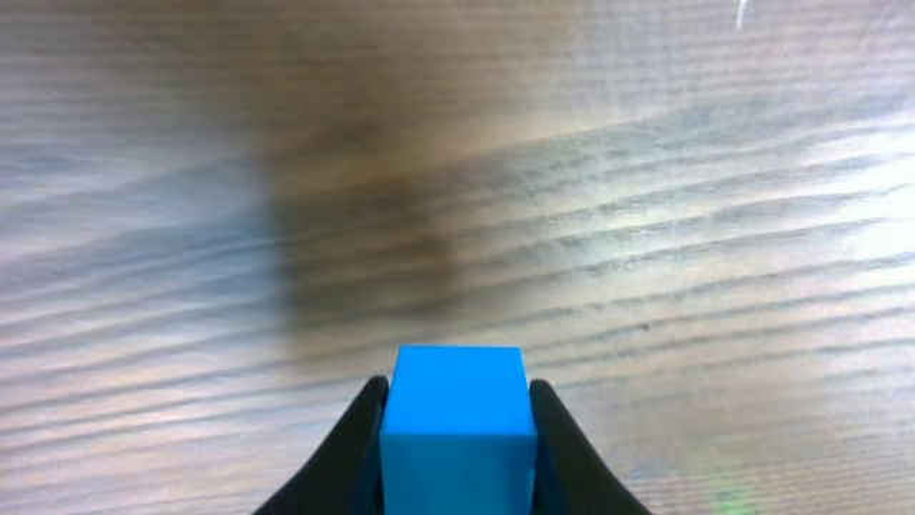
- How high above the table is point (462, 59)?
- About 0.0 centimeters
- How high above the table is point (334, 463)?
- About 6.3 centimeters
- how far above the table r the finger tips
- About 3.2 centimeters
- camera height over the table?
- About 11.3 centimeters
